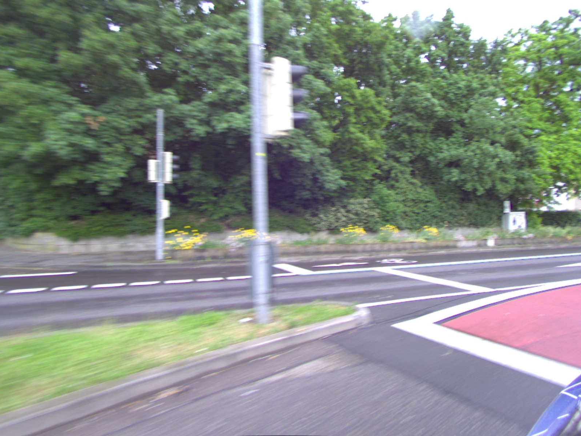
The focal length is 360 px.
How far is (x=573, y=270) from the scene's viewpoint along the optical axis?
9851mm

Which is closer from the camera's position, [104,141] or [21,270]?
[21,270]

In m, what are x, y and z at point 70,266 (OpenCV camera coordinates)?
(-5.72, 1.21, 9.28)

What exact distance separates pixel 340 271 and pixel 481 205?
1700 cm

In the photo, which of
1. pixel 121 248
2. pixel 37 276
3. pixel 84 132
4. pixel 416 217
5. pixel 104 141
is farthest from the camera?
pixel 416 217

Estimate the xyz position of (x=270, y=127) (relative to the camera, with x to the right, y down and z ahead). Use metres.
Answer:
(-0.26, -1.14, 4.69)

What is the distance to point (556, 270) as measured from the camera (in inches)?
389

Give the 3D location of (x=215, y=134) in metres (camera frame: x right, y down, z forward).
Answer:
(-2.53, -2.69, 12.02)

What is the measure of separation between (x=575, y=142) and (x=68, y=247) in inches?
1087

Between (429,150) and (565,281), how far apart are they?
42.2 ft

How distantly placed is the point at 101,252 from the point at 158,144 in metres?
4.14

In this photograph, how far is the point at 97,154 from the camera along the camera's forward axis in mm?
10206

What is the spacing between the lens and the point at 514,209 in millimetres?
27793

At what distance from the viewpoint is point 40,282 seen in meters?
7.51

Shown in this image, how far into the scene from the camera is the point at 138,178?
11.8 m

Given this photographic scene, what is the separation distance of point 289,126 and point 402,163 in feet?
54.3

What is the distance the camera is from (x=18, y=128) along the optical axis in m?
9.67

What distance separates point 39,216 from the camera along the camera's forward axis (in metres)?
12.2

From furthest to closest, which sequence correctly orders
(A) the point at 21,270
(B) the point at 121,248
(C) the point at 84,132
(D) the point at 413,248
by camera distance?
(D) the point at 413,248
(B) the point at 121,248
(C) the point at 84,132
(A) the point at 21,270

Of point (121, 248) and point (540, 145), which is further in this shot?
point (540, 145)

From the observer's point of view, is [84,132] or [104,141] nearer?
[84,132]

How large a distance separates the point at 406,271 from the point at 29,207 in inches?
479

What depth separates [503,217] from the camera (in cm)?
2497
